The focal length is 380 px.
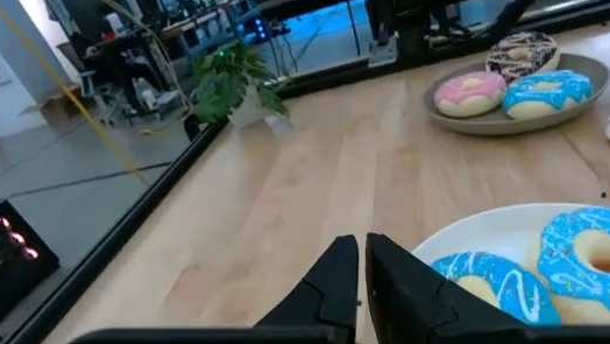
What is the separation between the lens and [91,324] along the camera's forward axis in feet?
1.164

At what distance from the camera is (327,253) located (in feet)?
0.297

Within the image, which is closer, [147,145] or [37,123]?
[147,145]

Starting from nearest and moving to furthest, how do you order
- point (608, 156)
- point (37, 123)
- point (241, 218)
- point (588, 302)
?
point (588, 302)
point (608, 156)
point (241, 218)
point (37, 123)

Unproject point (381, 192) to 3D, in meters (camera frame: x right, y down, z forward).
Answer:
(0.077, 0.021, 0.379)

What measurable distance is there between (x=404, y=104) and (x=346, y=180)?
7.53 inches

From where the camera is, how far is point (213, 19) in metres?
4.702

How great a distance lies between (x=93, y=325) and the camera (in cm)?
35.2

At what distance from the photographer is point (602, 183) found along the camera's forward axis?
0.289 m

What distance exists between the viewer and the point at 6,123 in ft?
17.251

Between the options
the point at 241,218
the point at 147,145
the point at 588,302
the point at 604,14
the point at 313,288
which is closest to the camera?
the point at 313,288

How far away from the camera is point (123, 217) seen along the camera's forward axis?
48.6cm

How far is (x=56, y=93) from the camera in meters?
5.319

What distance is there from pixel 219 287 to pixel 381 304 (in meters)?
0.278

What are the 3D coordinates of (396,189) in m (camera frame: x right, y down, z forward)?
(0.092, 0.018, 0.376)

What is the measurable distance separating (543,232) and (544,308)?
57 mm

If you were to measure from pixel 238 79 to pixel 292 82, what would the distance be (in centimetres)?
15.9

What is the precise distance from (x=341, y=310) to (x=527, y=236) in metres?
0.244

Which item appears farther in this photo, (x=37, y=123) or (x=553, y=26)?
(x=37, y=123)

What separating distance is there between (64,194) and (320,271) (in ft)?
12.213

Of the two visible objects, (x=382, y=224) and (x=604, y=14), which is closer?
(x=382, y=224)

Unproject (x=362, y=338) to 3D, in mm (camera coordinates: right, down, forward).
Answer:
(38, 110, 246)

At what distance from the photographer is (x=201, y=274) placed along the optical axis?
0.364 meters
